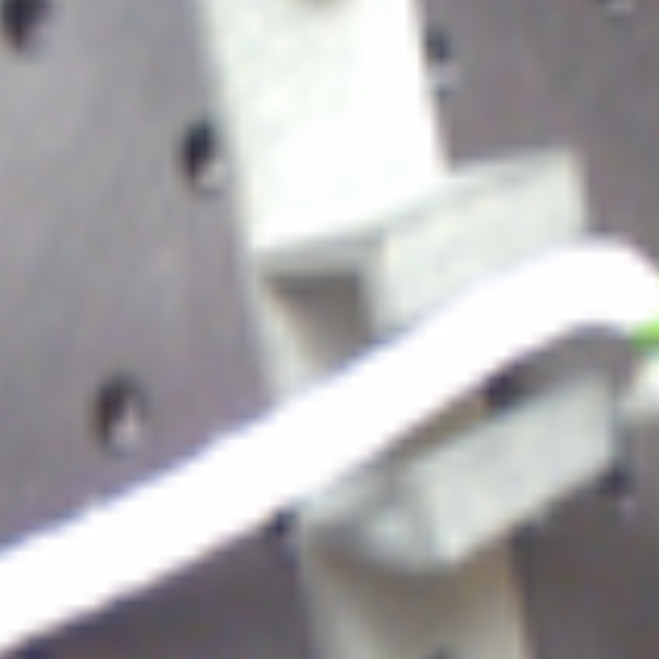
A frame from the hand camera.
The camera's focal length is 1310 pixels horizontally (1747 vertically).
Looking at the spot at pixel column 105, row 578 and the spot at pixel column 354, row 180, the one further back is the spot at pixel column 354, row 180.
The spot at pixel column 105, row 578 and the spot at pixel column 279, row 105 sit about 2.0 inches from each other.
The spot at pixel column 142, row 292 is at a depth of 5.9 inches.
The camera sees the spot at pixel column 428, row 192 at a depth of 5.9 inches.
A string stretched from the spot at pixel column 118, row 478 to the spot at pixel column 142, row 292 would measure 0.6 inches.
